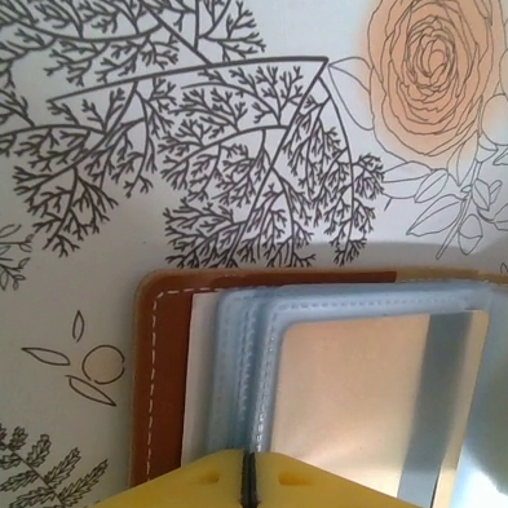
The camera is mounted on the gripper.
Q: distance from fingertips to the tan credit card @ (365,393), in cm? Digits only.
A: 2.8
